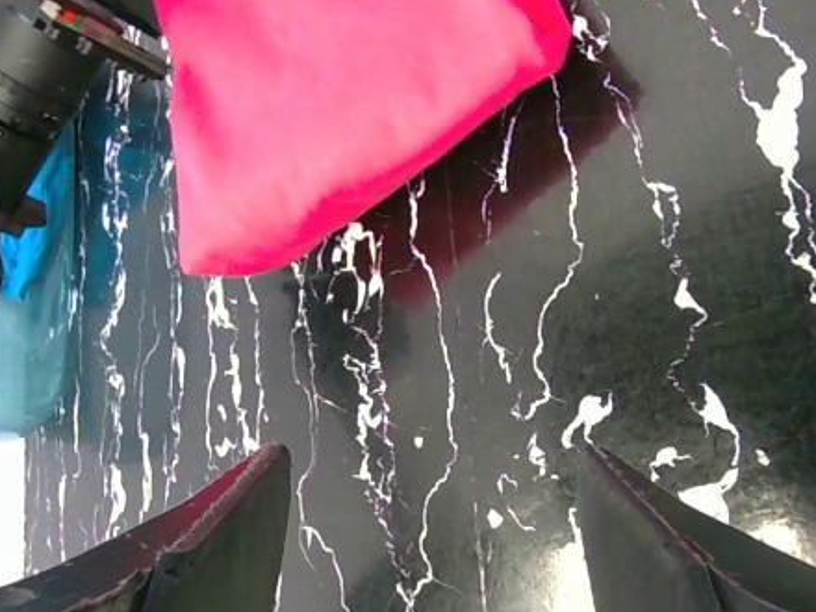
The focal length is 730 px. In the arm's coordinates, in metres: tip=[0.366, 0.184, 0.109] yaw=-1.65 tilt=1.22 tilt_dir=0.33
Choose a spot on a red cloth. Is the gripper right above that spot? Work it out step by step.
Red cloth: pixel (344, 47)
Where the gripper would land: (671, 472)
Gap right in the image ≈ -0.091 m
Gap up in the image ≈ 0.157 m
Image right, in the arm's axes = (cos(yaw), sin(yaw)) = (cos(-1.65), sin(-1.65)) = (-0.079, -0.997)
Image up, in the arm's axes = (-sin(yaw), cos(yaw)) = (0.997, -0.079)
Move = gap right × image right + gap up × image up = -0.091 × (-0.079, -0.997) + 0.157 × (0.997, -0.079) = (0.164, 0.078) m
New position = tip + move = (0.366, 0.184) + (0.164, 0.078) = (0.530, 0.262) m
Length of the move = √(0.164² + 0.078²) = 0.182 m
Lined up (within 0.02 m)? 0.182 ≥ 0.02, so no
